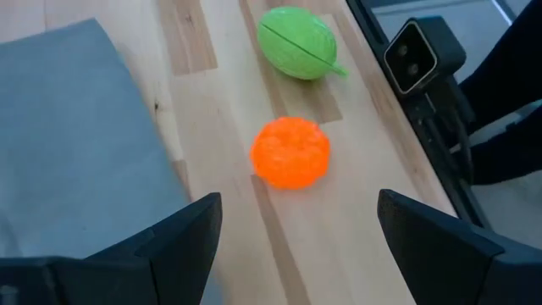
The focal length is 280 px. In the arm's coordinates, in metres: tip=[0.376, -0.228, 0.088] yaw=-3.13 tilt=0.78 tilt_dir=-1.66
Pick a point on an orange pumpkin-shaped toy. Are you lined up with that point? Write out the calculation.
Orange pumpkin-shaped toy: pixel (290, 151)
Going straight down, the gripper lands at: (275, 236)
Gap right in the image ≈ 0.006 m
Gap up in the image ≈ 0.046 m
Image right, in the arm's axes = (cos(yaw), sin(yaw)) = (cos(-3.13), sin(-3.13)) = (-1.000, -0.012)
Image up, in the arm's axes = (-sin(yaw), cos(yaw)) = (0.012, -1.000)
Move = gap right × image right + gap up × image up = 0.006 × (-1.000, -0.012) + 0.046 × (0.012, -1.000) = (-0.005, -0.046) m
Target = tip + move = (0.376, -0.228) + (-0.005, -0.046) = (0.371, -0.274) m
Distance to move = √((-0.005)² + (-0.046)²) = 0.046 m
Lined up (within 0.02 m)? 0.046 ≥ 0.02, so no
